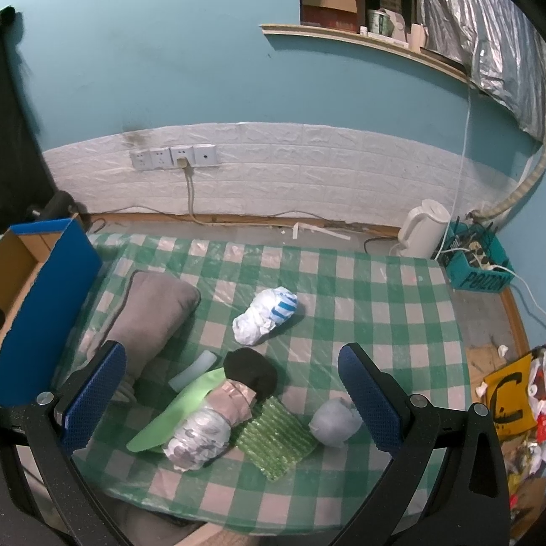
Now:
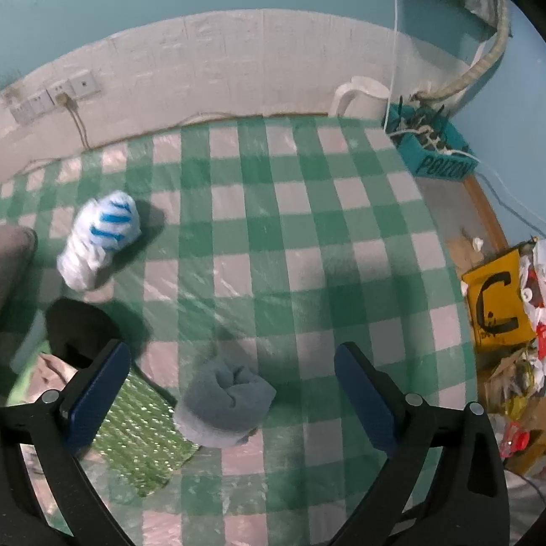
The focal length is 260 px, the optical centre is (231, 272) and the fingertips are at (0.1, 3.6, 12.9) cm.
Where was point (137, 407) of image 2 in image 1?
[279, 422]
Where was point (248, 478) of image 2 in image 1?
[335, 473]
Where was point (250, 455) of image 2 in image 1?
[339, 459]
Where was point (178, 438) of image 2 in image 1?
[304, 442]
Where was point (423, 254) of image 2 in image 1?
[449, 356]
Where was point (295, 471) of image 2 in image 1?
[362, 472]
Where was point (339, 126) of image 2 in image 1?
[414, 265]
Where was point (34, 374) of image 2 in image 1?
[213, 391]
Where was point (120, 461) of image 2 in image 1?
[261, 456]
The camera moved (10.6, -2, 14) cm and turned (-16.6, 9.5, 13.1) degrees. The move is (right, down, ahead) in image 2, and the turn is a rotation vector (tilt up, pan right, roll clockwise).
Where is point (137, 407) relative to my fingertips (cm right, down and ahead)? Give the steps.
In image 1: (279, 422)
Lens distortion: too large to triangulate
Estimated depth ≈ 16.3 cm
Right of the camera ≈ -6.9 cm
Down from the camera ≈ 9.8 cm
Offset = (right, down, depth) - fingertips = (-6.9, 9.8, 16.3) - (0.1, 3.6, 12.9) = (-7.0, 6.2, 3.4) cm
Would closing now pinch that exact spot? no
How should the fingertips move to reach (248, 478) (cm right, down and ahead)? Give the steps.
In image 1: (335, 473)
Lens distortion: too large to triangulate
Estimated depth ≈ 14.2 cm
Right of the camera ≈ 1.2 cm
Down from the camera ≈ 14.7 cm
Offset = (right, down, depth) - fingertips = (1.2, 14.7, 14.2) - (0.1, 3.6, 12.9) = (1.1, 11.1, 1.3) cm
Would closing now pinch that exact spot? no
